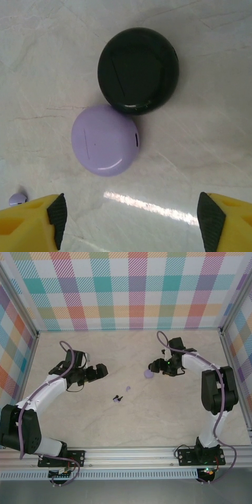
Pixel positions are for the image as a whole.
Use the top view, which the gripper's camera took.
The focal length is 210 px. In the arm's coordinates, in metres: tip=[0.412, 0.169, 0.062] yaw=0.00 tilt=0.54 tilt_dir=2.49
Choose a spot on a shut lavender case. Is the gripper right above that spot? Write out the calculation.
Shut lavender case: at (105, 139)
Where the gripper would land: (163, 169)
Error right in the image ≈ -0.031 m
Error up in the image ≈ 0.022 m
Image right, in the arm's axes = (cos(yaw), sin(yaw)) = (cos(0.00), sin(0.00)) = (1.000, 0.000)
Image up, in the arm's axes = (-sin(yaw), cos(yaw)) = (0.000, 1.000)
Move = error right × image right + error up × image up = -0.031 × (1.000, 0.000) + 0.022 × (0.000, 1.000) = (-0.031, 0.022) m
Target = tip + move = (0.412, 0.169) + (-0.031, 0.022) = (0.381, 0.191) m
Distance to move = √((-0.031)² + 0.022²) = 0.038 m
Lined up (within 0.02 m)? 0.038 ≥ 0.02, so no
